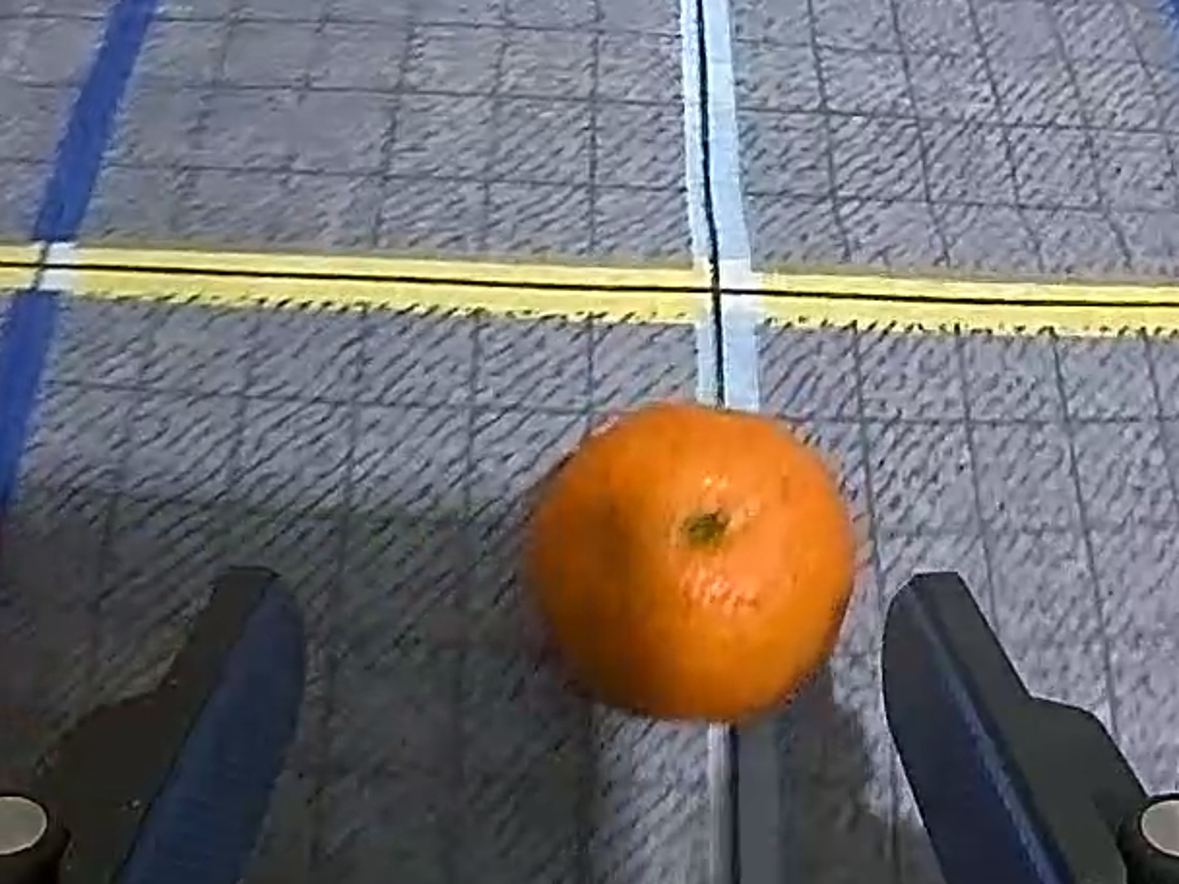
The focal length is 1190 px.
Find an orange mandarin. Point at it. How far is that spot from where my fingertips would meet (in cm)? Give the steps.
Where the fingertips would meet: at (585, 587), depth ≈ 13.1 cm
Orange mandarin: at (695, 588), depth ≈ 12.4 cm
Forward = object depth - fingertip depth = 12.4 - 13.1 = -0.7 cm
Right of the fingertips ≈ 1.2 cm
Down from the fingertips ≈ -0.2 cm
Total distance = sqrt(forward^2 + right^2 + down^2) = sqrt((-0.7)^2 + 1.2^2 + (-0.2)^2) = 1.4 cm
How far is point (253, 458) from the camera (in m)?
0.16
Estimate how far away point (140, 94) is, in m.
0.19
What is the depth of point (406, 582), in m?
0.15
